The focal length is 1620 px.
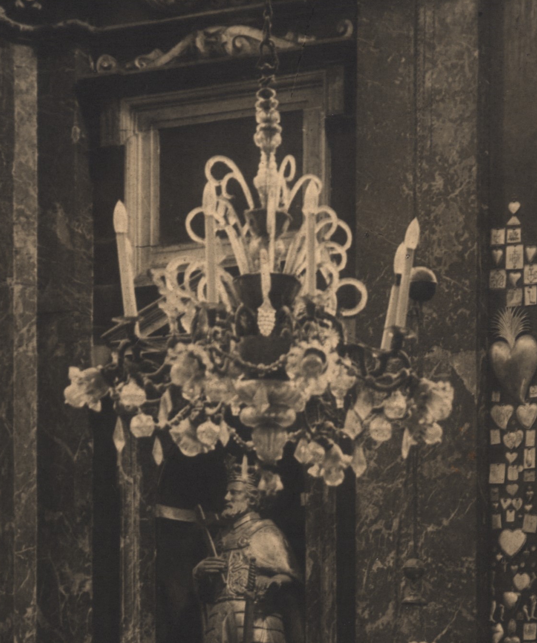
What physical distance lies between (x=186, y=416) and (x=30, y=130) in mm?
3371

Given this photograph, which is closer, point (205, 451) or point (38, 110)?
point (205, 451)

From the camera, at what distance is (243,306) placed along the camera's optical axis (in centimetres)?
566

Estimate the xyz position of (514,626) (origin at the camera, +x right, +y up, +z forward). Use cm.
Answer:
(115, -143, 759)

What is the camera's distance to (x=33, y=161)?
8.74m

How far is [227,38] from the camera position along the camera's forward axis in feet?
28.0

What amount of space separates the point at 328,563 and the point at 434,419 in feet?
8.61

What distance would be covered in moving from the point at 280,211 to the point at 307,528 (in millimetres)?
2652

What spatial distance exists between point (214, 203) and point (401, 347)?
0.82 m

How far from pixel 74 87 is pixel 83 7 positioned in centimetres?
44

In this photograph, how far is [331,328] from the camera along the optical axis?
219 inches

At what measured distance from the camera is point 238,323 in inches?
223

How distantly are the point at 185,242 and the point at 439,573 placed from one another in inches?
86.9

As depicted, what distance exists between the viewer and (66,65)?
8.77 m

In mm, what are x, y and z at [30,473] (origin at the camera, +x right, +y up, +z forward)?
(-1255, -802, 8539)

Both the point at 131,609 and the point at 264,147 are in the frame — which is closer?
the point at 264,147

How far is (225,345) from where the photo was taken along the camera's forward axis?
5652mm

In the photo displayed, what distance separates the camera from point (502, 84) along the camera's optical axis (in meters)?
7.87

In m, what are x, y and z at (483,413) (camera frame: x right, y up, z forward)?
(1.02, -0.44, 7.69)

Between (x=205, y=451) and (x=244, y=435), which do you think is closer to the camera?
(x=205, y=451)

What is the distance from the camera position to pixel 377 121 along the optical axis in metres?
8.05
